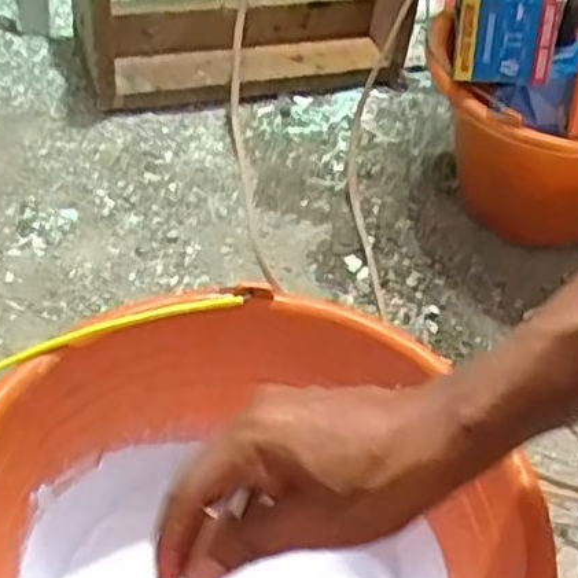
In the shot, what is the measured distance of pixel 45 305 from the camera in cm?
73.8

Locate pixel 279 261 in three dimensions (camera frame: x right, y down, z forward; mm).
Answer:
(-9, -25, 801)

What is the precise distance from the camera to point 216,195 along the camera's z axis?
871mm

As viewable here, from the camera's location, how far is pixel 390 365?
50.2 cm

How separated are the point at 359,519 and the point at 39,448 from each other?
0.190 metres

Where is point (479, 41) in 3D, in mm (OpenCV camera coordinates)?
(155, -201, 706)

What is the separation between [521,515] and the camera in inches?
17.08

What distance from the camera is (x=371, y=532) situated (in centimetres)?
37.7

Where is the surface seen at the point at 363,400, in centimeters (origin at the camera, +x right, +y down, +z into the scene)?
(3.3, 5.0, 38.8)

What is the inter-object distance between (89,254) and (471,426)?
0.510m

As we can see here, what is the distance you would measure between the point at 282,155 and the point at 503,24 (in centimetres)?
29.8

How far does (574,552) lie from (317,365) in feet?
0.876

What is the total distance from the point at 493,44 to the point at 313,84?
1.102 feet

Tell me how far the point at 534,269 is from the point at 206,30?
44.3 centimetres

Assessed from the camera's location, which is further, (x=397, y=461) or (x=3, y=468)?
(x=3, y=468)

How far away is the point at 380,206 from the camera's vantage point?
85.9 cm

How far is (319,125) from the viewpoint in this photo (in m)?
0.961

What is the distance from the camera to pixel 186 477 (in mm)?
386

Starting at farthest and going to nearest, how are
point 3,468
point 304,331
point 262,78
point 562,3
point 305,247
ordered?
point 262,78, point 305,247, point 562,3, point 304,331, point 3,468

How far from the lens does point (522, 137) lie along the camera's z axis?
690 millimetres

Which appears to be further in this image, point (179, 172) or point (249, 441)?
point (179, 172)

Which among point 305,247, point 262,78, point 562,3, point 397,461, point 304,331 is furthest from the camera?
point 262,78

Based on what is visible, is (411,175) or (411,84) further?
(411,84)
